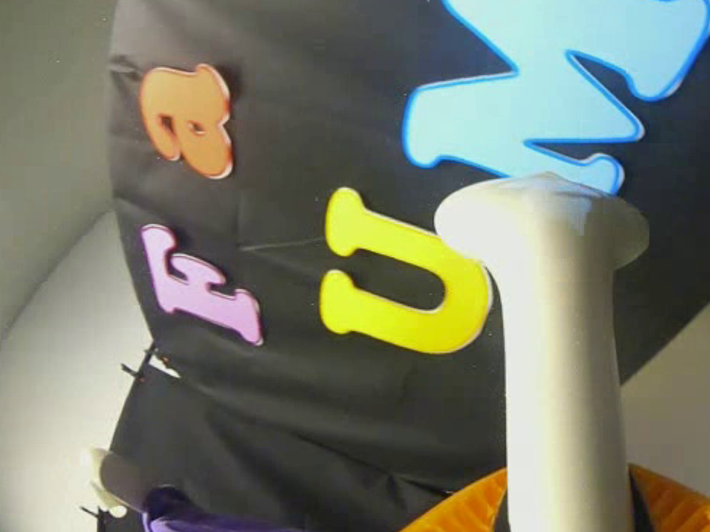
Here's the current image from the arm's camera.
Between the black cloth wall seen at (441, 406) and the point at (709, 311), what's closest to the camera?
point at (709, 311)

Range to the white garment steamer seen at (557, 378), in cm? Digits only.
11.4

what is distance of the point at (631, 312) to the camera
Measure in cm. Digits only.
60.5

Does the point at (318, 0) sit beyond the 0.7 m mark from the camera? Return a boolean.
false

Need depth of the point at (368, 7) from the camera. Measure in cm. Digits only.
51.5

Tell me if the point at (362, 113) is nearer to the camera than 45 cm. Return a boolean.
false

